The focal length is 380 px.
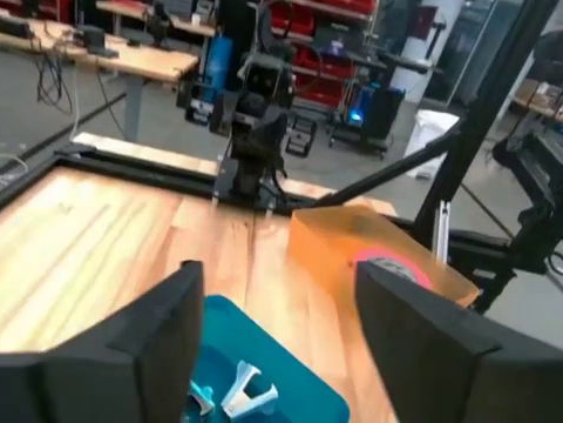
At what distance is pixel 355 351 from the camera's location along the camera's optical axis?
496 millimetres

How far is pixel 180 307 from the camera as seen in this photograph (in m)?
0.08

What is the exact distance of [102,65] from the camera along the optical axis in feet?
5.78

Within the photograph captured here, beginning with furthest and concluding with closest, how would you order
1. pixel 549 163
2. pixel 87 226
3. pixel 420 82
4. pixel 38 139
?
pixel 420 82, pixel 38 139, pixel 549 163, pixel 87 226

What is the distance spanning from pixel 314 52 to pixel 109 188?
350.4 centimetres

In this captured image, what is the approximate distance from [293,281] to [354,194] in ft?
0.83

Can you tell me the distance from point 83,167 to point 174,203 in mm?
197

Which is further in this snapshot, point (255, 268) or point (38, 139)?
point (38, 139)

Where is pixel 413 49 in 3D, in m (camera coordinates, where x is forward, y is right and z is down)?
(3.555, 1.187, -1.462)

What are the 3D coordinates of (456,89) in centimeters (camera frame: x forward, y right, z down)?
(380.2, 167.5, -116.7)

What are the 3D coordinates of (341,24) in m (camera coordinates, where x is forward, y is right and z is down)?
(3.754, 0.578, -1.817)

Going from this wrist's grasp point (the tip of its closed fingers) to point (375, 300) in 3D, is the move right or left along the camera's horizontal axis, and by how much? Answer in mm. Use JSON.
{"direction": "right", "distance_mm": 22}

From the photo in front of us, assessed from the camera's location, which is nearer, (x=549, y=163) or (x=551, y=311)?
(x=549, y=163)

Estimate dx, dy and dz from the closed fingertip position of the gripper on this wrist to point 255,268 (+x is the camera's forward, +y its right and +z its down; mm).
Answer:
(480, -42, 68)

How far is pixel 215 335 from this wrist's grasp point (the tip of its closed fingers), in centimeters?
34.1

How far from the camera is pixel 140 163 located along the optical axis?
750mm

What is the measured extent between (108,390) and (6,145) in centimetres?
298.3

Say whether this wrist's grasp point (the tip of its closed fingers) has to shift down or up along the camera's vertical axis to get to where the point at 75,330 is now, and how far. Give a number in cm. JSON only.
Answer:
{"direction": "down", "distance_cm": 11.3}

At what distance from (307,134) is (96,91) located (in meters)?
3.64

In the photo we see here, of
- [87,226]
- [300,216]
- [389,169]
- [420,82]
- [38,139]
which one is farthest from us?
[420,82]

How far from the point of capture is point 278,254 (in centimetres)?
63.8

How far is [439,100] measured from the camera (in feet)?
12.66

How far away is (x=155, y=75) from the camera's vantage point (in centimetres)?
180.3

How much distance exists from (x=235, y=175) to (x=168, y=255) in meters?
0.27

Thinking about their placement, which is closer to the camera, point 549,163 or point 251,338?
point 251,338

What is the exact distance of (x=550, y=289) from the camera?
8.354 ft

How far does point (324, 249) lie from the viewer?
0.58 metres
